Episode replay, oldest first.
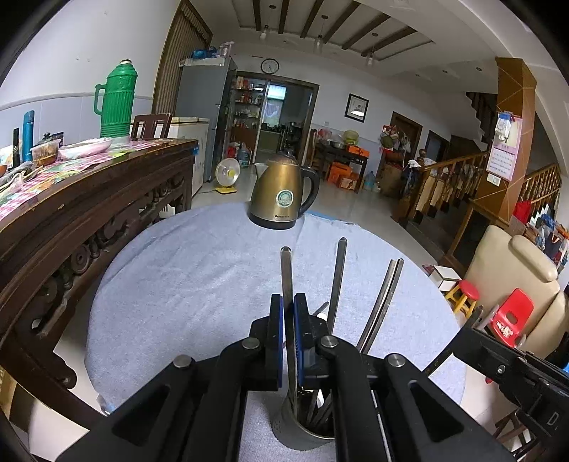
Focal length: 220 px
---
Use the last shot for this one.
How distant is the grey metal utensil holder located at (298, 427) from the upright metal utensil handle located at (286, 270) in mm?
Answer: Around 157 millimeters
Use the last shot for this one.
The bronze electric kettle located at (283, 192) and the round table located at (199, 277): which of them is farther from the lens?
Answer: The bronze electric kettle
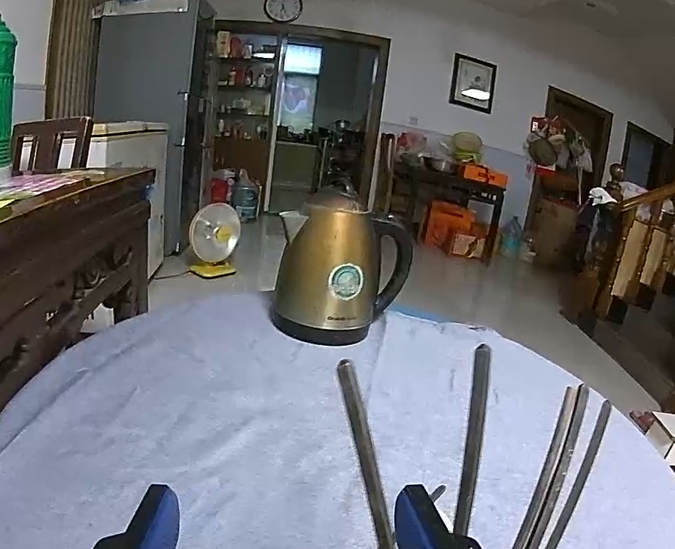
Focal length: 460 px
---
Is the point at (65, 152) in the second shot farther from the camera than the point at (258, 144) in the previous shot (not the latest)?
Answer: No
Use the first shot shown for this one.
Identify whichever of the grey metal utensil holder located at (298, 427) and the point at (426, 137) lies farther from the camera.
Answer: The point at (426, 137)
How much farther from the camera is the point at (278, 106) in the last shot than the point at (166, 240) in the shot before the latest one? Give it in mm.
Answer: 4044 millimeters
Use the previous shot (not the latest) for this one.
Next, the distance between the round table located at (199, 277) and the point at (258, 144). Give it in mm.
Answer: Around 4843 millimeters
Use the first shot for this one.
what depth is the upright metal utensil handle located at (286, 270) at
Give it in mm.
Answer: Around 124 millimeters
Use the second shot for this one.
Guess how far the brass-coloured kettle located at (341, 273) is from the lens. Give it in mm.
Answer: Around 656 millimeters
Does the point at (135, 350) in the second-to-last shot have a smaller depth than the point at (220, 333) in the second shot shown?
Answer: Yes
